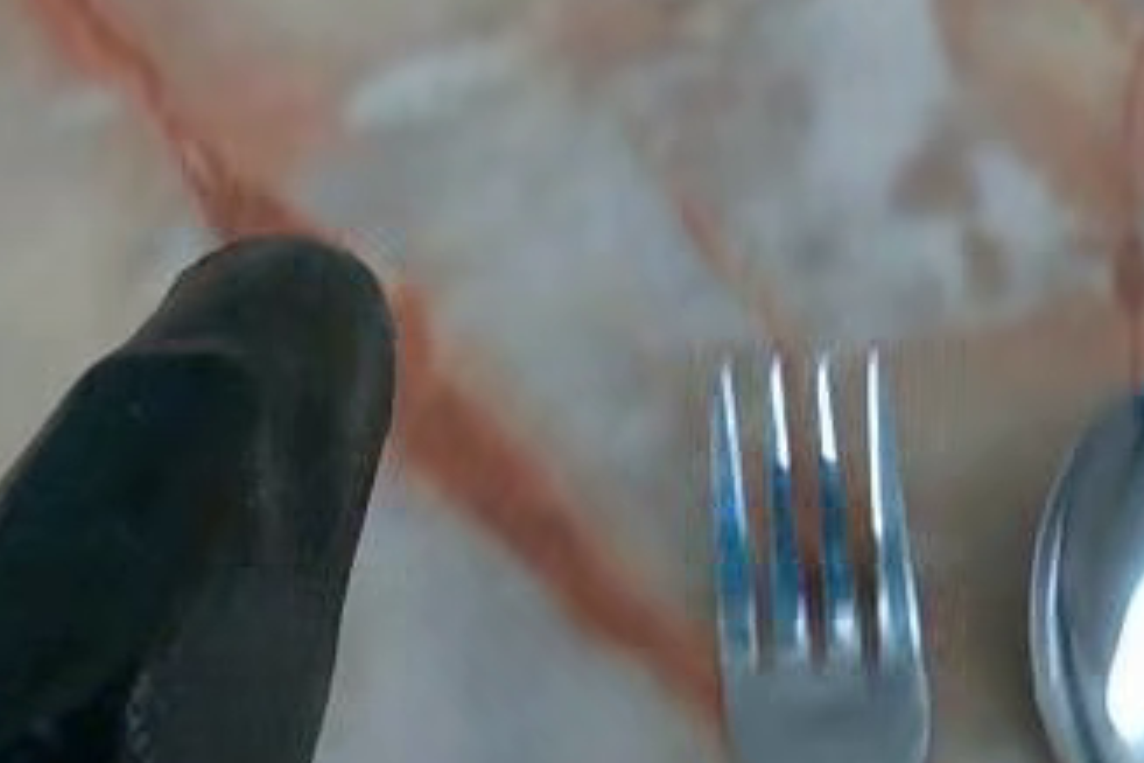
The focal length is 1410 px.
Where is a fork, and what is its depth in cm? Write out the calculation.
Pixel: (827, 705)
Edge pixels: (736, 749), (927, 728)
Apparent span = √((927 - 736)² + (749 - 728)²) = 192 px
True span ≈ 2.2 cm
Depth = focal length · true span / apparent span = 1410 · 2.2 / 192 = 16.2 cm
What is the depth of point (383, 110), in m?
0.22
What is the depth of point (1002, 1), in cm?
22.5
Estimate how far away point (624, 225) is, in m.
0.20
